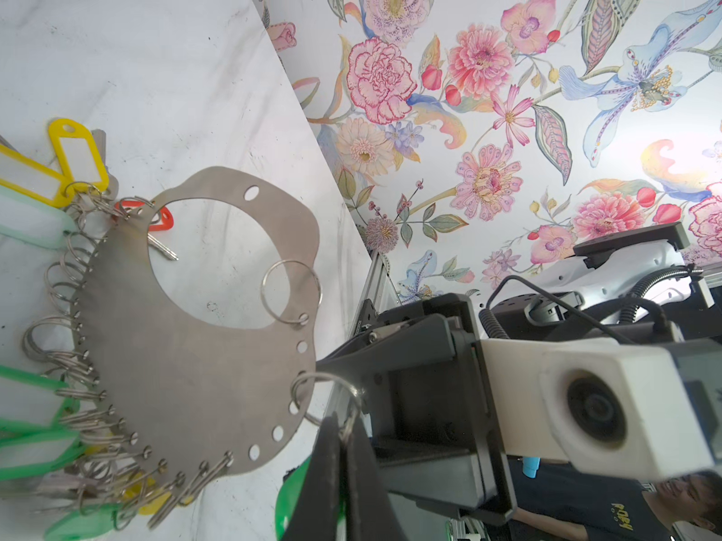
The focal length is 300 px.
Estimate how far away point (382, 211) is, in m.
0.73
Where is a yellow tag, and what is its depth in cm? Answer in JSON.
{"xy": [17, 173], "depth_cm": 16.7}
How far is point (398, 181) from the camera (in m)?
0.69
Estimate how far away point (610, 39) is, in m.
0.53
